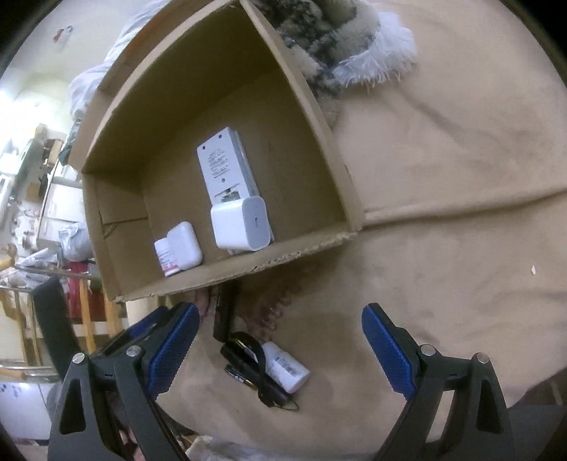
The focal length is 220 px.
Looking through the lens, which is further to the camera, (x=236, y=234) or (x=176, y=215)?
(x=176, y=215)

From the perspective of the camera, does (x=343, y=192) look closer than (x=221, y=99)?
Yes

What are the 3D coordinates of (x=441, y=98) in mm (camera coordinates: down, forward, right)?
(-138, 129, 150)

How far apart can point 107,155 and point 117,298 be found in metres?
0.179

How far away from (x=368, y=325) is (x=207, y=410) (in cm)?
26.0

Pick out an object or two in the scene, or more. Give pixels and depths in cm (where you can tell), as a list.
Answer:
- fluffy white-and-dark fabric (337, 39)
- small battery (241, 378): 19.4 cm
- white charger cube (241, 227): 16.5 cm
- white pill bottle (165, 257): 25.0 cm
- grey remote (223, 167): 19.4 cm
- tan cloth (443, 177): 13.3 cm

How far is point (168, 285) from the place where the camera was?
0.175 metres

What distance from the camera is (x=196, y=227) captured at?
244mm

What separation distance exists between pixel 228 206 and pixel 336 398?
190 millimetres

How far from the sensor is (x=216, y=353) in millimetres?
220

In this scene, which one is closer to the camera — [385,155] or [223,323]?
[385,155]

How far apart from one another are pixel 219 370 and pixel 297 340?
11.1 centimetres

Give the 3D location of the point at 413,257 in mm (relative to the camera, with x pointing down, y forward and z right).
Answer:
(9, 142, 98)

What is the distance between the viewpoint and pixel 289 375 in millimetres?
155

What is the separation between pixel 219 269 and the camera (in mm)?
153

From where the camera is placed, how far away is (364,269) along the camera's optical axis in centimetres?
16.0

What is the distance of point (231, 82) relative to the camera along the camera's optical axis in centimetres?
17.7

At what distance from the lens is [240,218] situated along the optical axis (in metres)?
0.164
